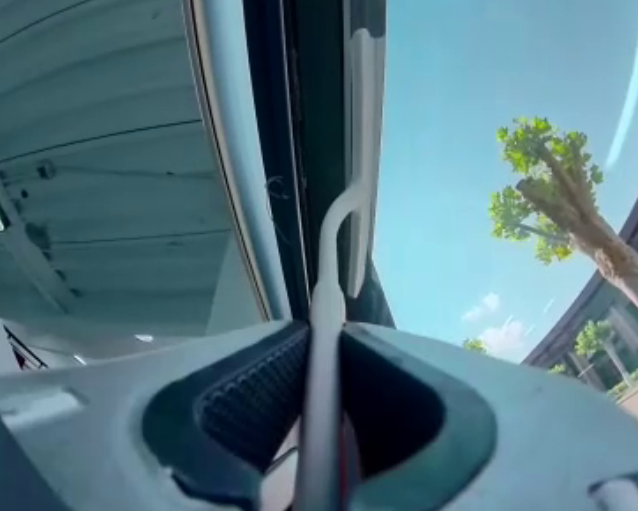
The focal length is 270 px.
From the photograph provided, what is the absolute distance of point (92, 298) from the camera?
1.958 m

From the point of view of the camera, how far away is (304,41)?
0.205 m

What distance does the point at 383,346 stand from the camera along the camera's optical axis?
94 millimetres

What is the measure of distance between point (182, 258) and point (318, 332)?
6.035 feet

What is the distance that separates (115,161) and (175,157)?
1.218 ft

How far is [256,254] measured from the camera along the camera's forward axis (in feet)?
1.180

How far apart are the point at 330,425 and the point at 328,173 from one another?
0.276 metres

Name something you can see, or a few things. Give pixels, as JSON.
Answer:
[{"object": "blade", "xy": [362, 145]}]

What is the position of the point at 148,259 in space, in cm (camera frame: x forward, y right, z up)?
(170.6, -116.7, -7.4)

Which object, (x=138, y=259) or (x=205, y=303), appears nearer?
(x=138, y=259)

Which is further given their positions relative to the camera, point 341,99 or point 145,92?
point 145,92

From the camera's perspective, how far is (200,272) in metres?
1.809

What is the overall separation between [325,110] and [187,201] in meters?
1.393

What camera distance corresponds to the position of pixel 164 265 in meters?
1.746

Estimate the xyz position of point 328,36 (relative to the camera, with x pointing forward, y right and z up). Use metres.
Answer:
(0.209, 0.008, 0.217)

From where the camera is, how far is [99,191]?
131.3 centimetres

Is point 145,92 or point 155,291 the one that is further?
point 155,291

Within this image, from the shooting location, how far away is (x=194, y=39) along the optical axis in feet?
0.550
